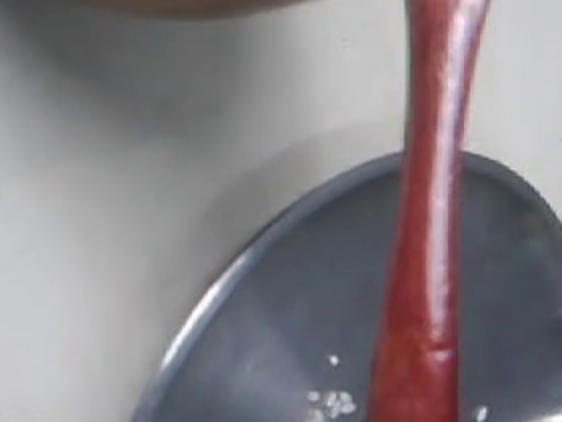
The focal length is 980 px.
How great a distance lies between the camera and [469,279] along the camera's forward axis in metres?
0.291

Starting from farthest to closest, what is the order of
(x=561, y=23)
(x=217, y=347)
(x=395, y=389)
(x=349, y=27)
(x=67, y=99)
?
(x=561, y=23) → (x=349, y=27) → (x=217, y=347) → (x=67, y=99) → (x=395, y=389)

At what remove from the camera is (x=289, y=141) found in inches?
9.74

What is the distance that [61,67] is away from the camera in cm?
20.8

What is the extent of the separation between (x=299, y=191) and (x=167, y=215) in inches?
1.52

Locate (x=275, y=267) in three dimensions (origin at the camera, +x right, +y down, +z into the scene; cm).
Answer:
(-0.1, 1.3, 23.7)

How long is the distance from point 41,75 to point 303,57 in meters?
0.068

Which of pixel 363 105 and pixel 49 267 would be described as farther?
pixel 363 105

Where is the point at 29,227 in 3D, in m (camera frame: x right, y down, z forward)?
(-0.050, 0.003, 0.208)

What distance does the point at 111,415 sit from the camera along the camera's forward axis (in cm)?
22.5

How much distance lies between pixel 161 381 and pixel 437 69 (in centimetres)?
12.0

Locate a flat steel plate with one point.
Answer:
(257, 405)

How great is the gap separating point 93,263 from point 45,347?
2.0cm

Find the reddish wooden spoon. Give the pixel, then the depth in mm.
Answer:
(423, 283), 106 mm

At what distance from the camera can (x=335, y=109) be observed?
255 millimetres

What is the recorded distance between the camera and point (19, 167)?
20.5 cm

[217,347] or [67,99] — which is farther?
[217,347]

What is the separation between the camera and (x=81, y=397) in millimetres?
220

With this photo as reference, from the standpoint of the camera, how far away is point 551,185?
12.66 inches
